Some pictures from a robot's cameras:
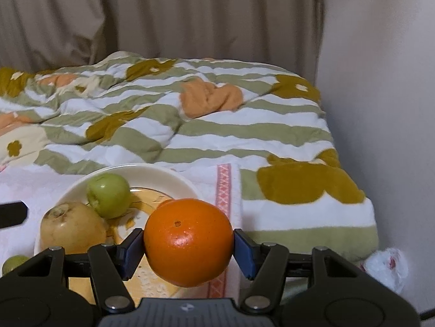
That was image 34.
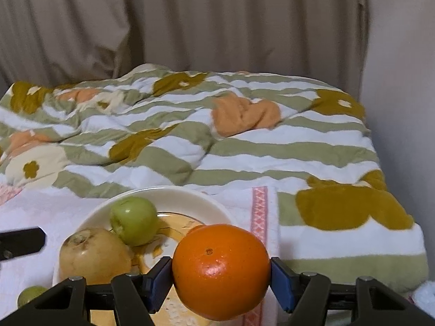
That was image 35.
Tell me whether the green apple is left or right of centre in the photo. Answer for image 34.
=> Left
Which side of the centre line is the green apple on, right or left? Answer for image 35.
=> Left
